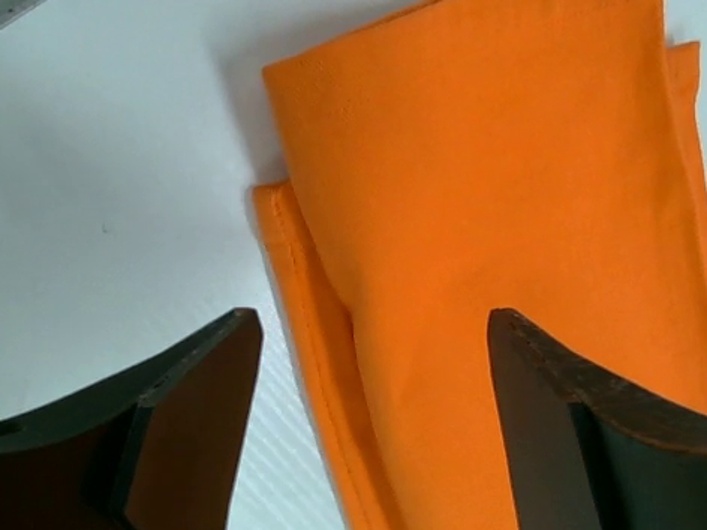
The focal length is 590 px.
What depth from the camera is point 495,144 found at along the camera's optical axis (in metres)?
0.225

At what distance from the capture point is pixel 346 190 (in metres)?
0.203

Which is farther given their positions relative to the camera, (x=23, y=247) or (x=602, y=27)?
(x=602, y=27)

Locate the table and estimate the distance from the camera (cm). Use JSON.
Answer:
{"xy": [90, 186], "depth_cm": 18.8}

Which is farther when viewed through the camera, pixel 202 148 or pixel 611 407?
pixel 202 148

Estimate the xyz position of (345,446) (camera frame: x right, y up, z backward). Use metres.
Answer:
(-0.003, -0.071, -0.232)

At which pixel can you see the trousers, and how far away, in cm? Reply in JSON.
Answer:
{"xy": [511, 216], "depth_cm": 23.6}

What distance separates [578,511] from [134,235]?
161 millimetres

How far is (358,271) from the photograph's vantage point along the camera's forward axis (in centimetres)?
21.2

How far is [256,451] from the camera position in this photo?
0.224 metres

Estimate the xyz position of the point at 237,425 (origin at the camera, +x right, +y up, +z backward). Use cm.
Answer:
(-2.6, -3.6, -13.3)

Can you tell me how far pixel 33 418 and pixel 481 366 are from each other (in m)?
0.189

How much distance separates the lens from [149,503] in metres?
0.087

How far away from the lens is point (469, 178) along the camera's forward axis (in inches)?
8.80

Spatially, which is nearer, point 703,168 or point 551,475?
point 551,475

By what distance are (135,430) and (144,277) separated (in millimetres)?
123

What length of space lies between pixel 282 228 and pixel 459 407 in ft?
0.345

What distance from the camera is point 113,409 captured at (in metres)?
0.086

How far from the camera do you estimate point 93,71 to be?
0.183m
